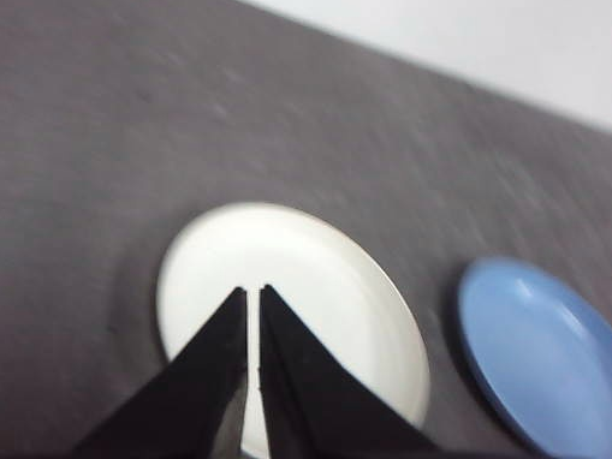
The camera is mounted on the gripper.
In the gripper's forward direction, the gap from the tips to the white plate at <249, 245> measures 28 centimeters.
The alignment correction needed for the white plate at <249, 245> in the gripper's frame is 1 centimeter left and 14 centimeters down.
